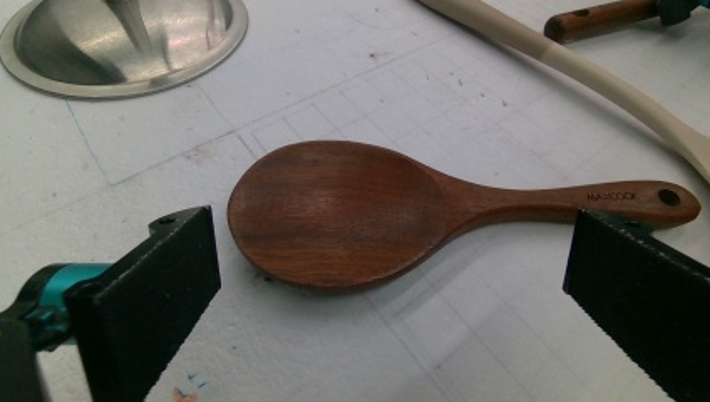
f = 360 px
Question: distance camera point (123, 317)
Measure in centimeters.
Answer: 6.0 cm

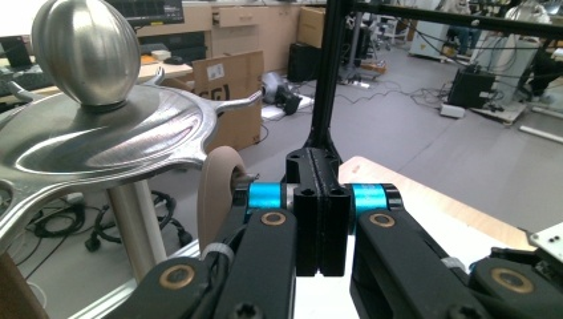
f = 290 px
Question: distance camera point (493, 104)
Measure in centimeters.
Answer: 290.5 cm

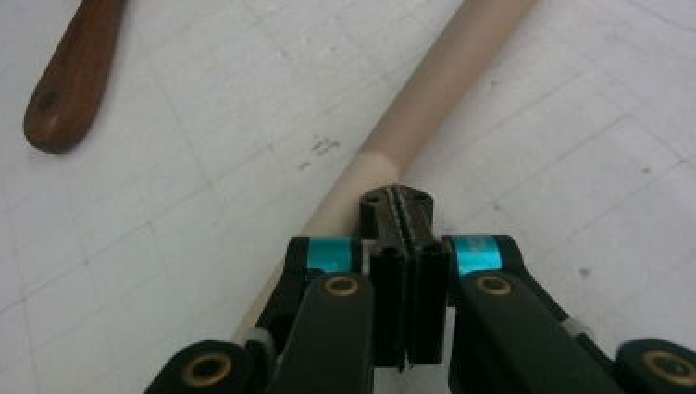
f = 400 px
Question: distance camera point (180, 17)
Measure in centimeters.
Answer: 17.8 cm

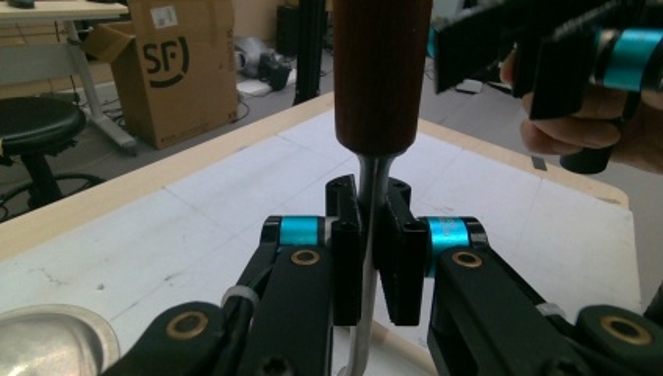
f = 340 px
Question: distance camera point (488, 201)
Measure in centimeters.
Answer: 46.4 cm

